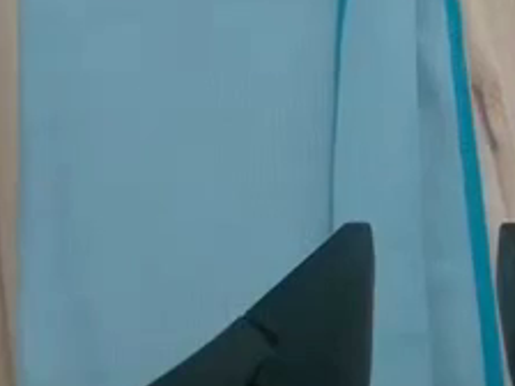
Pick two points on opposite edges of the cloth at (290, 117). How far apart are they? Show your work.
Actual span: about 16.0 cm
Endpoints: (21, 117), (467, 117)
Span in pixels = 467 - 21 = 446 px
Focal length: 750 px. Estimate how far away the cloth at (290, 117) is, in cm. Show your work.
Distance from the camera = focal length * actual span / span in pixels = 750 * 16.0 / 446 = 26.9 cm
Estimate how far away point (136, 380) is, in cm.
25.0
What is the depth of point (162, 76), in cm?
27.0
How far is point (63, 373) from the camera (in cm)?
25.0
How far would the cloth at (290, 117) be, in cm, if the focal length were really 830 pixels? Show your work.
Distance from the camera = focal length * actual span / span in pixels = 830 * 16.0 / 446 = 29.8 cm
